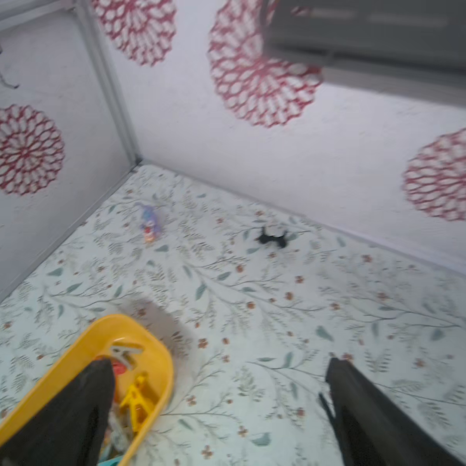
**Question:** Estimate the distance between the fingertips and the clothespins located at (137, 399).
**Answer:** 36.9 centimetres

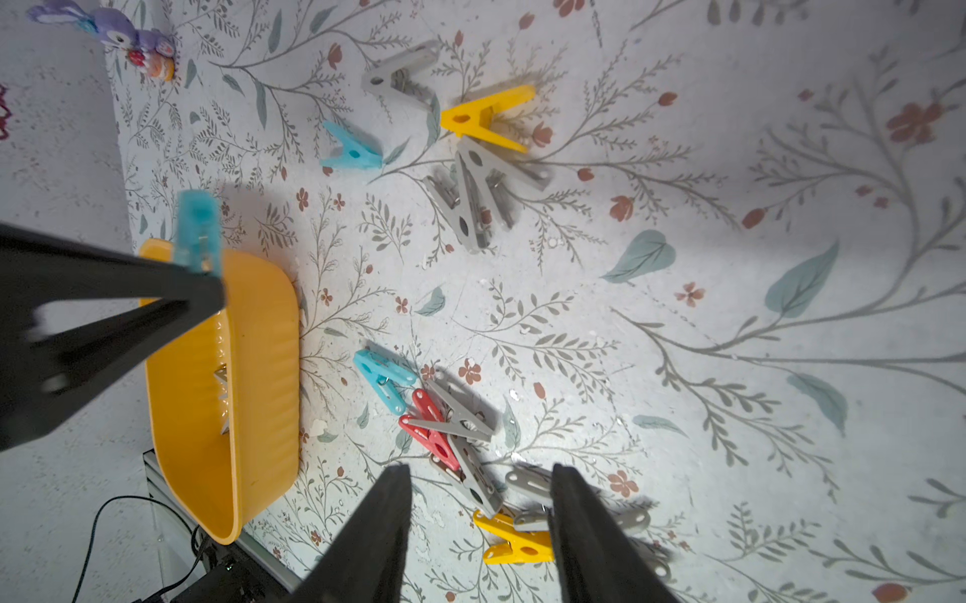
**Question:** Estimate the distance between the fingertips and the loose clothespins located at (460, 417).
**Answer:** 12.4 centimetres

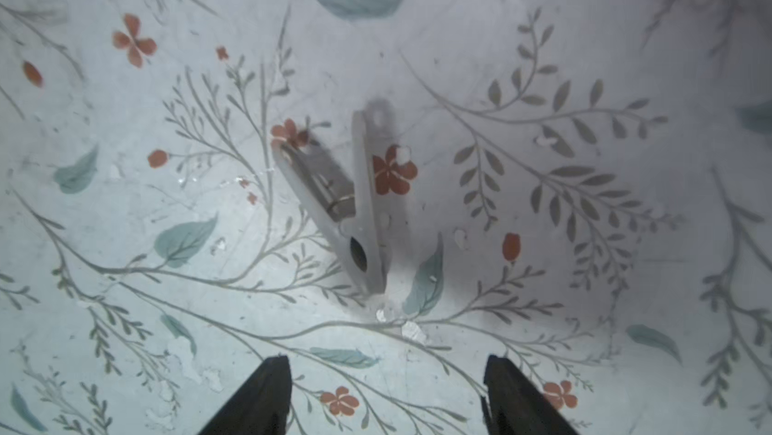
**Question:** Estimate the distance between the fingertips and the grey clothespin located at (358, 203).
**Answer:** 5.2 centimetres

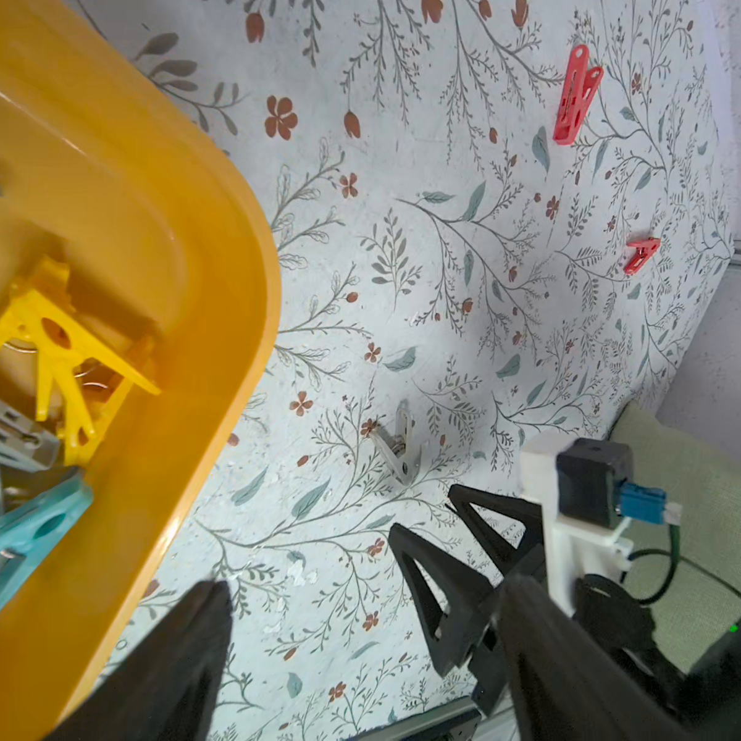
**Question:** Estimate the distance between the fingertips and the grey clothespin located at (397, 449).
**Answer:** 21.2 centimetres

